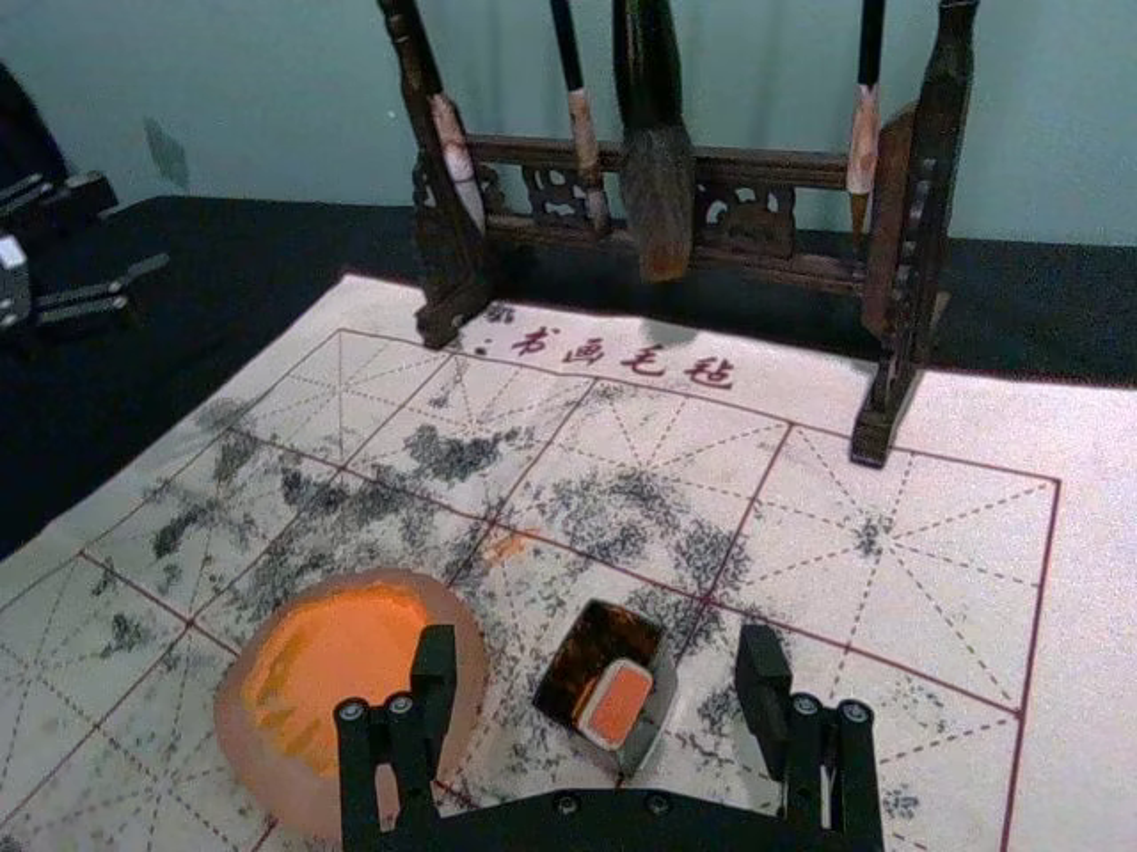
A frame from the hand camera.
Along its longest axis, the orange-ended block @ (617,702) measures 2.0 centimetres.
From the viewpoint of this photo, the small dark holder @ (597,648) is 20.4 centimetres away.
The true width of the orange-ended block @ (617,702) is 1.2 centimetres.
